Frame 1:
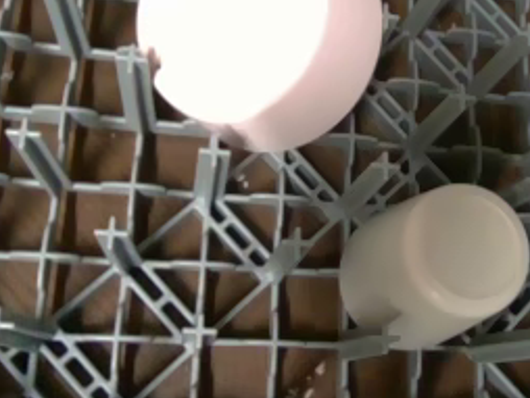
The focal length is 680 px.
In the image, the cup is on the right.
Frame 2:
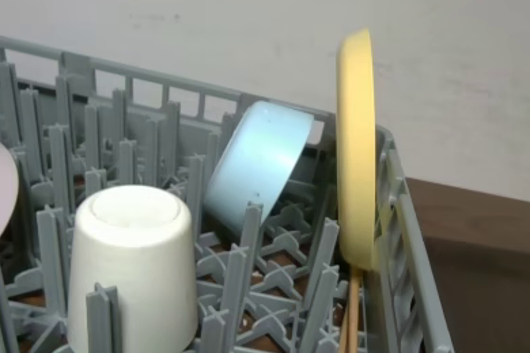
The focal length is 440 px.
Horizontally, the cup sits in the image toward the left.
